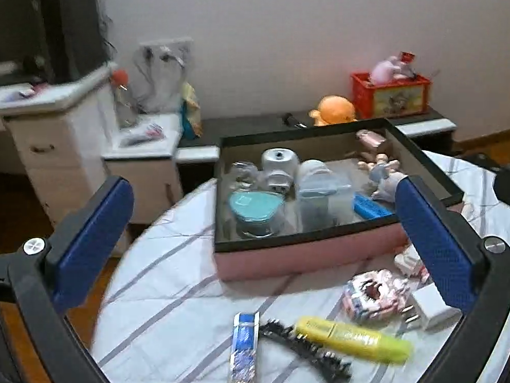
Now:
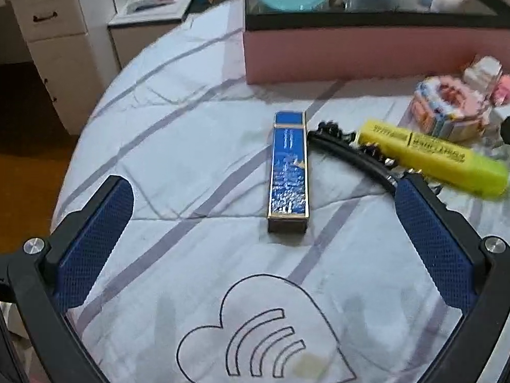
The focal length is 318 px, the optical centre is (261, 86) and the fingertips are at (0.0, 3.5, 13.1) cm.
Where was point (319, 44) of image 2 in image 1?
[271, 257]
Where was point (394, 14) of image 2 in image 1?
[332, 229]
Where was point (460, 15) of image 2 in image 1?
[390, 217]
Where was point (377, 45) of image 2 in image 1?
[318, 251]
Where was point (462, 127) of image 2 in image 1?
[378, 315]
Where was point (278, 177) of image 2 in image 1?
[237, 360]
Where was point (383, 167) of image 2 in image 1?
[309, 351]
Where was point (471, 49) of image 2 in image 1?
[404, 234]
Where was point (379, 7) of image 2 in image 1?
[319, 226]
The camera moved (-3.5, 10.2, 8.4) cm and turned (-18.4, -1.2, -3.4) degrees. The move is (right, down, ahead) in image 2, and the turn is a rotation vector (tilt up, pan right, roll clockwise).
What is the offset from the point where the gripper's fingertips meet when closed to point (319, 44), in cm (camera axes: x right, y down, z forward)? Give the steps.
Same point in image 1: (271, 257)
Lens distortion: too large to triangulate
Estimated depth: about 23.2 cm
Right of the camera: about 4.3 cm
Down from the camera: about -3.2 cm
Offset = (right, down, depth) - fingertips = (4.3, -3.2, 23.2) - (0.0, 3.5, 13.1) = (4.3, -6.7, 10.1) cm
Between the fingers? no
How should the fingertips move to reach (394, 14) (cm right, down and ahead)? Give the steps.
Same point in image 1: (332, 229)
Lens distortion: too large to triangulate
Estimated depth: about 22.1 cm
Right of the camera: about 10.1 cm
Down from the camera: about -5.4 cm
Offset = (right, down, depth) - fingertips = (10.1, -5.4, 22.1) - (0.0, 3.5, 13.1) = (10.1, -8.9, 9.0) cm
Between the fingers? no
